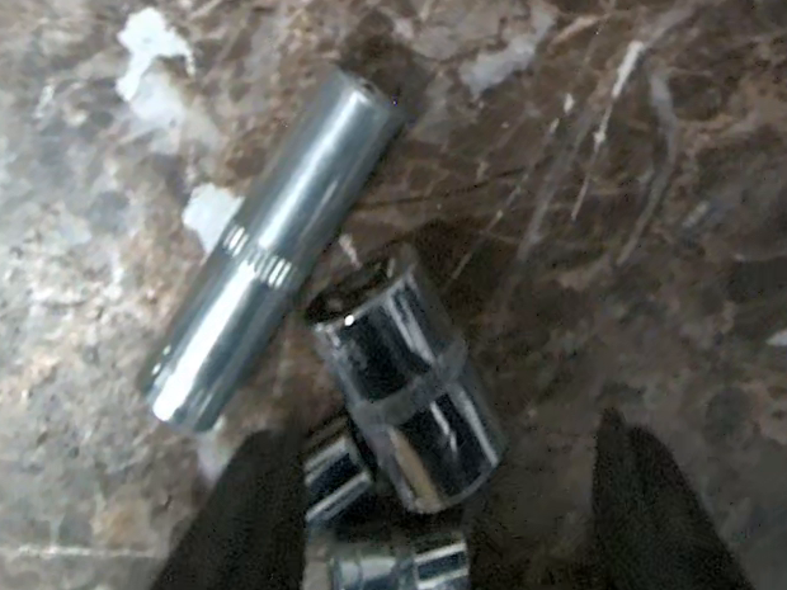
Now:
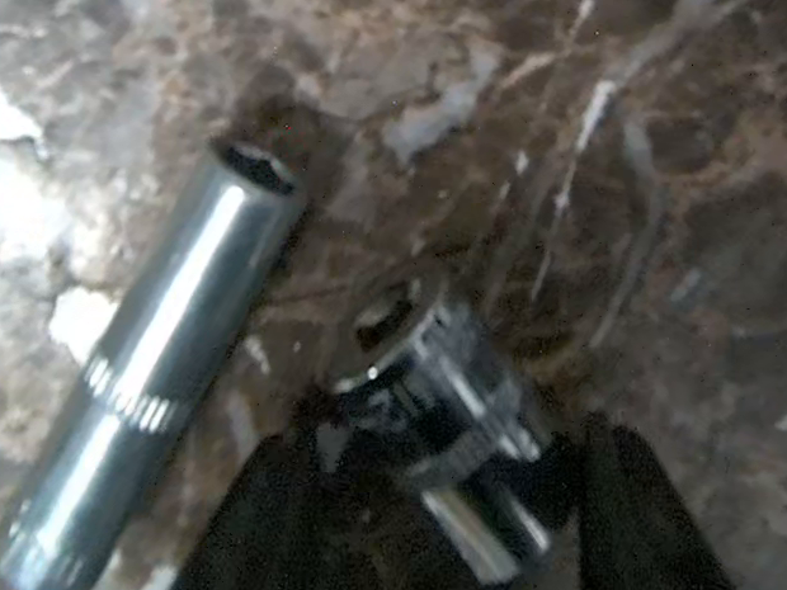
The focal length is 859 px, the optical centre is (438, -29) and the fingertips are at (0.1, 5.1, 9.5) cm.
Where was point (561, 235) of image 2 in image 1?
[598, 166]
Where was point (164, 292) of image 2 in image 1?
[290, 174]
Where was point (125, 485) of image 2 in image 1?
[251, 332]
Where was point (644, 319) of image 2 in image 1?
[661, 241]
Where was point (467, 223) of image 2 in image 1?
[523, 151]
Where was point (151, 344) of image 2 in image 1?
[279, 214]
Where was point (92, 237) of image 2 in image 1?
[223, 142]
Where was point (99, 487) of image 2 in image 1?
[231, 331]
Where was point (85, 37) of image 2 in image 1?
out of view
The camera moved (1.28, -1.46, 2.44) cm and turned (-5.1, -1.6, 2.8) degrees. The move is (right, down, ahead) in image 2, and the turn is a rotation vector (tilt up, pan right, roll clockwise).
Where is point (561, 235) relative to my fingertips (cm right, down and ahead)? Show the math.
Match in image 1: (598, 166)
Lens distortion: small
Without the rotation = (598, 166) rotated by (5.1, 1.6, -2.8) degrees = (628, 79)
Parallax in y = 79 − 235 = -156 px
Pixels from centre = 79 − (-29) = 108 px
Depth = (focal length × move down − pixels from centre × move ahead) / parallax = (859 × (-1.46) − 108 × 2.44) / (-156) = (-1254.14 − 263.52) / (-156) = -1517.66 / (-156) = 9.7 cm
Right of the camera ≈ 1.4 cm
Down from the camera ≈ 2.8 cm
From the fingertips = (right, down, depth) − fingertips = (1.4, 2.8, 9.7) − (0.1, 5.1, 9.5) = (1.3, -2.3, 0.2) cm
Between the fingers? no
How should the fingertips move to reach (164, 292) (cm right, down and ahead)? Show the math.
Match in image 1: (290, 174)
Lens distortion: small
Without the rotation = (290, 174) rotated by (5.1, 1.6, -2.8) degrees = (325, 100)
Parallax in y = 100 − 292 = -192 px
Pixels from centre = 100 − (-29) = 129 px
Depth = (focal length × move down − pixels from centre × move ahead) / parallax = (859 × (-1.46) − 129 × 2.44) / (-192) = (-1254.14 − 314.76) / (-192) = -1568.9 / (-192) = 8.2 cm
Right of the camera ≈ -2.6 cm
Down from the camera ≈ 2.8 cm
From the fingertips = (right, down, depth) − fingertips = (-2.6, 2.8, 8.2) − (0.1, 5.1, 9.5) = (-2.7, -2.3, -1.3) cm
Between the fingers? no
